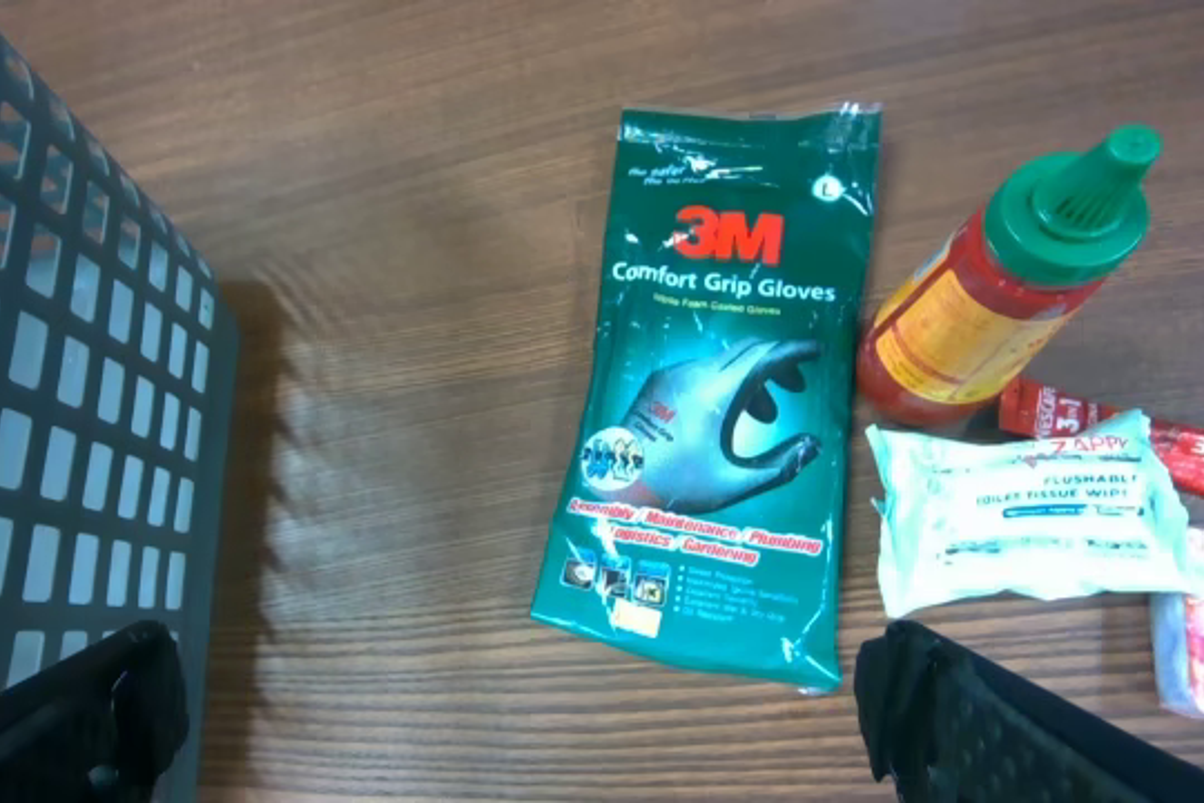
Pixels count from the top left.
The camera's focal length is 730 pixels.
Of the white packet seen at x=1049, y=520 and the green ribbed lid, which is a longer way from the camera?
Answer: Given the white packet seen at x=1049, y=520 and the green ribbed lid, the farther one from the lens is the white packet.
I'm curious how wide the bottle is. Roughly is fine.
Answer: A gripper closing on the bottle needs an opening of about 5 cm.
Based on this photo, what's the distance between the white packet seen at x=1049, y=520 and the green ribbed lid seen at x=1069, y=213? Roughly is fine.
Answer: The Euclidean distance from the white packet seen at x=1049, y=520 to the green ribbed lid seen at x=1069, y=213 measures 15 cm.
